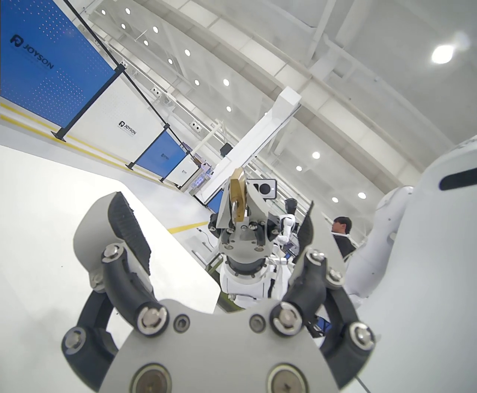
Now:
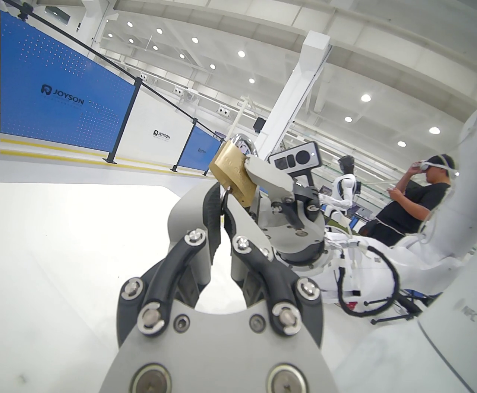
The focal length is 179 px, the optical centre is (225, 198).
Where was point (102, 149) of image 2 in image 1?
[54, 121]
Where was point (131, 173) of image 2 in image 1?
[80, 156]
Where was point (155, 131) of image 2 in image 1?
[122, 122]
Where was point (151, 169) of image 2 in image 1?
[104, 159]
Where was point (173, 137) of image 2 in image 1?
[139, 134]
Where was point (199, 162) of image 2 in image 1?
[159, 167]
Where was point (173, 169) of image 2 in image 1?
[129, 166]
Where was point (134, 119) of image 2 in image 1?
[102, 102]
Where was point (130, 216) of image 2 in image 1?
[83, 204]
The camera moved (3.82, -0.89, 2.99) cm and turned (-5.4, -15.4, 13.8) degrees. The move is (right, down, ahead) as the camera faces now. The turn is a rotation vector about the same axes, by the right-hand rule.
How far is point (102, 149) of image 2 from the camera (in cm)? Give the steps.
In image 1: (54, 121)
Lens distortion: too large to triangulate
Depth ≈ 225.6 cm
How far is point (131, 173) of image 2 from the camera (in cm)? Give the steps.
In image 1: (80, 156)
Lens distortion: too large to triangulate
Depth ≈ 243.6 cm
